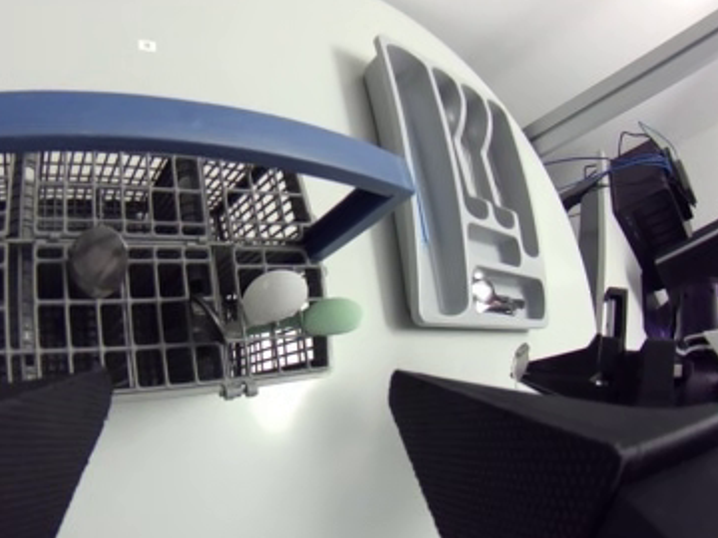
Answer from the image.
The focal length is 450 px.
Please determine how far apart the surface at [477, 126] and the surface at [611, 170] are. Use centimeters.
82.2 centimeters
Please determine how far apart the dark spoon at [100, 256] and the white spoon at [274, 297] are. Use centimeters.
8.1 centimeters
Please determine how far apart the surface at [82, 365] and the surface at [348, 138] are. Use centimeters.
14.6 centimeters
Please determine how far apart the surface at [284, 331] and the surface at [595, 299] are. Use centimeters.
90.7 centimeters
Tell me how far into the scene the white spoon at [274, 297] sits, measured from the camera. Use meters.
0.206 meters
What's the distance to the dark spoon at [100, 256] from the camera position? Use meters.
0.167 meters
